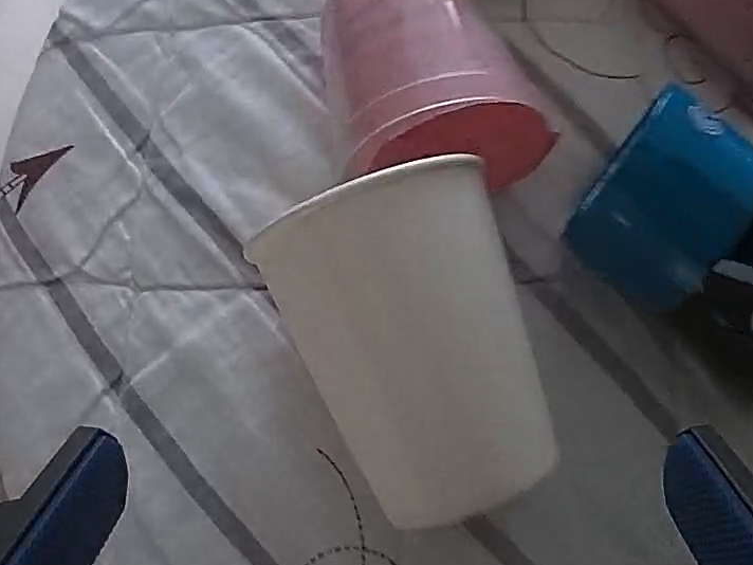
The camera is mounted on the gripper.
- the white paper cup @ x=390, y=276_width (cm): 5.7
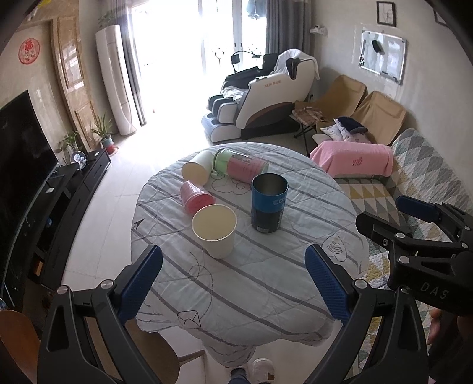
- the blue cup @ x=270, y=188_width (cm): 5.9
